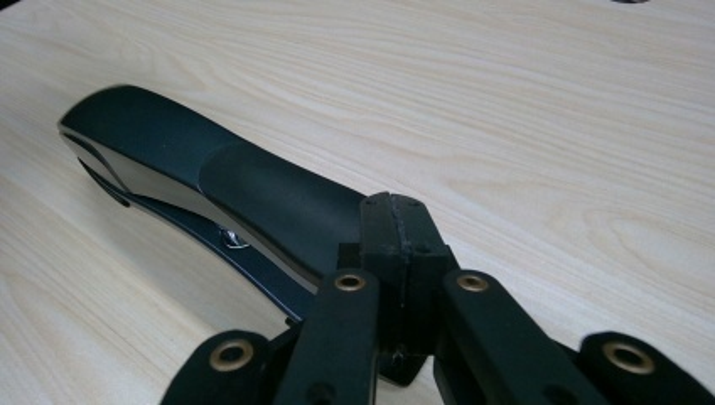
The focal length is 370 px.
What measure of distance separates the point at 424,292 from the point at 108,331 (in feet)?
0.577

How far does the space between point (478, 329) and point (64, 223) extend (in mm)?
255

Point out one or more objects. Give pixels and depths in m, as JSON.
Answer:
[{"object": "stapler", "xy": [209, 181], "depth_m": 0.156}]

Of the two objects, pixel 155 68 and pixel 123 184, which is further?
pixel 155 68

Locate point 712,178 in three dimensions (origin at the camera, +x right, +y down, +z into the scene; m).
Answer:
(0.202, -0.014, 0.206)

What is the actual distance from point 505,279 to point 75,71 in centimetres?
37.3

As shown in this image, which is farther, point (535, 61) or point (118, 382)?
point (535, 61)

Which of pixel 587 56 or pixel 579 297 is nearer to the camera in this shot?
pixel 579 297

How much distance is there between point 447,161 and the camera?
0.741ft

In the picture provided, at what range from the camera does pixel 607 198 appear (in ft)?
0.667

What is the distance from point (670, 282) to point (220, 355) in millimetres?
209

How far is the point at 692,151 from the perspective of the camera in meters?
0.217

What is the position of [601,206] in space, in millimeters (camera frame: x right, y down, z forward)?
(135, 2, 200)

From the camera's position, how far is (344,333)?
0.060m

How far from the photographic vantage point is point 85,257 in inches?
8.12

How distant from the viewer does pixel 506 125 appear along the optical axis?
239 mm

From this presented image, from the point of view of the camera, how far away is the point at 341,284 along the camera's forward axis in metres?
0.076

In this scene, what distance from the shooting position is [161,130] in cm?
17.0
